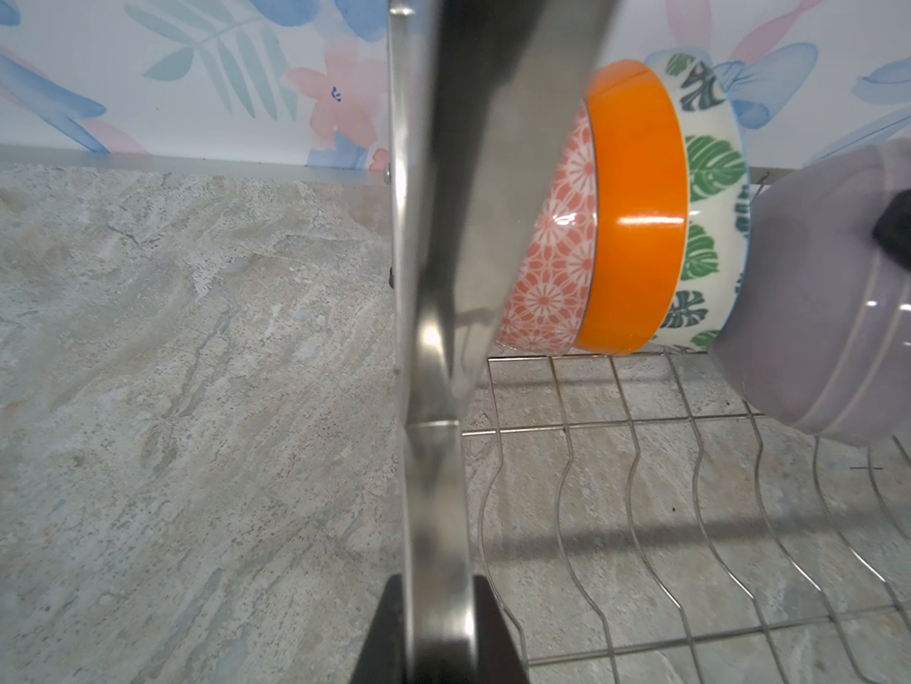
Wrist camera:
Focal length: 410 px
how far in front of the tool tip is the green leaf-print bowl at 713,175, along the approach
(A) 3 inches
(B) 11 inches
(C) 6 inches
A
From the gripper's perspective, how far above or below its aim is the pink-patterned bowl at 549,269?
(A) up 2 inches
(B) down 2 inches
A
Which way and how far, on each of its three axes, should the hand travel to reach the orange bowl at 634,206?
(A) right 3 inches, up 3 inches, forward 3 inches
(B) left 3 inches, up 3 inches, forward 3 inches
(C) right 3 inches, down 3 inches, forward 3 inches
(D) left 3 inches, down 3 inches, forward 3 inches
A
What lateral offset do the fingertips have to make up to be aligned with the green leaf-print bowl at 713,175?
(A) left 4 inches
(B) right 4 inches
B
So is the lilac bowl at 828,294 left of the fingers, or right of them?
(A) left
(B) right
B
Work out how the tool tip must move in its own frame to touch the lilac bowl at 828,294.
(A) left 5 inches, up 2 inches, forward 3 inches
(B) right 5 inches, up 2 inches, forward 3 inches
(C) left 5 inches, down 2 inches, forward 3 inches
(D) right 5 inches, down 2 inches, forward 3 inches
B
